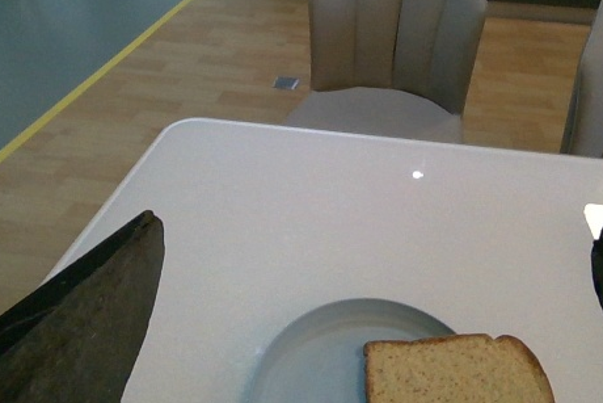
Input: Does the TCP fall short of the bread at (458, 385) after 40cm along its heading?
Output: nope
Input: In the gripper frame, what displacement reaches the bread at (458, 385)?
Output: The gripper should go 90mm right, 300mm down and 165mm forward.
